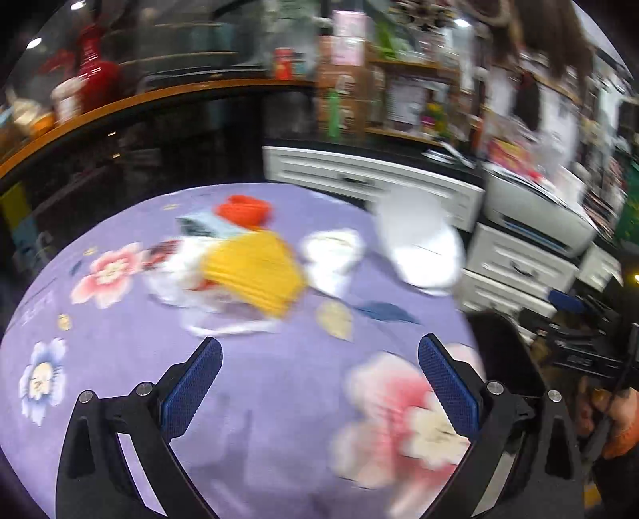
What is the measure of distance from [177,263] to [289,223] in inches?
7.25

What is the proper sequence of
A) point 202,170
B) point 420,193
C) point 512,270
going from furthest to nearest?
point 202,170 → point 512,270 → point 420,193

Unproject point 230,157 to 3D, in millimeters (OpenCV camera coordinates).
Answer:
(-576, -716, 1390)

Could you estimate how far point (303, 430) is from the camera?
143mm

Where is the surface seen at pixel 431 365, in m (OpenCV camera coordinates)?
(0.048, 0.042, 0.093)

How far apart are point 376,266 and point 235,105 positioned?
1.417 meters

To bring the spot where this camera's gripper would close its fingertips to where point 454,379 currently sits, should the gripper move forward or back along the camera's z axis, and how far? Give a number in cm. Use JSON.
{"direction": "back", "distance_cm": 5.9}

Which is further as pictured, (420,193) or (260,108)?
(260,108)

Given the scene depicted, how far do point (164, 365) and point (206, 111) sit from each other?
5.496 feet

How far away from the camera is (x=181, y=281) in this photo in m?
0.207

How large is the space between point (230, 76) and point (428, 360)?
97.8 cm

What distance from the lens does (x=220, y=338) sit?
20.2 cm

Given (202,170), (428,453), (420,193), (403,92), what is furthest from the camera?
(202,170)

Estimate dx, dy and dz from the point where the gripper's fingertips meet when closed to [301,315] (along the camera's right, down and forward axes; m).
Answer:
(-0.017, 0.009, 0.095)

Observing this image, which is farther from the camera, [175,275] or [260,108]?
[260,108]

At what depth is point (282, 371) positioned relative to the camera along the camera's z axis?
0.180 m

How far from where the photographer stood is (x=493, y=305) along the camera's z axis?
2.285ft

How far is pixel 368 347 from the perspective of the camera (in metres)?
0.198

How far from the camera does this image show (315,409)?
0.511 feet

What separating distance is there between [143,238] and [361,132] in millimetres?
801

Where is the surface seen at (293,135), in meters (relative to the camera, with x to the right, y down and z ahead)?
(-0.102, -0.514, 0.852)

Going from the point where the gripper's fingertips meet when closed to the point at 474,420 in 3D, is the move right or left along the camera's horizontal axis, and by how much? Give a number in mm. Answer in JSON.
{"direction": "right", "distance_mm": 48}

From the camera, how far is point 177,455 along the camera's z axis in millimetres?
114

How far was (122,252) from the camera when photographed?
30.5 centimetres

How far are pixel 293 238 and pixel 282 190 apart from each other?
179 mm

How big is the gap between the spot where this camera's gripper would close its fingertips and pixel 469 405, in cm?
8.7
